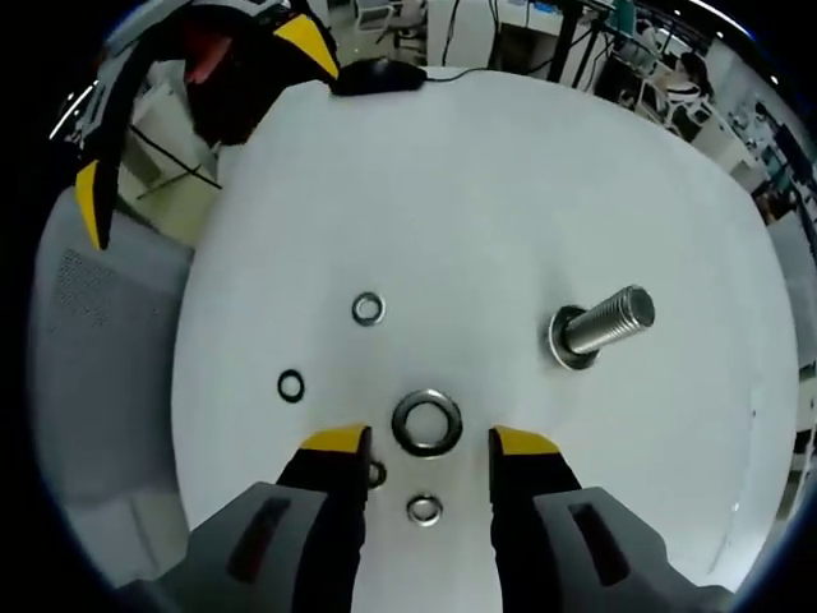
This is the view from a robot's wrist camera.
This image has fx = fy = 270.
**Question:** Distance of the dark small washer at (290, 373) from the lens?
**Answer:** about 0.137 m

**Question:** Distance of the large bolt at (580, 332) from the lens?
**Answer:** about 0.111 m

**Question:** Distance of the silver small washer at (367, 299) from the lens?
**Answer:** about 0.150 m

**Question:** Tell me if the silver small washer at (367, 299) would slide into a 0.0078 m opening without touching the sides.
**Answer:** no

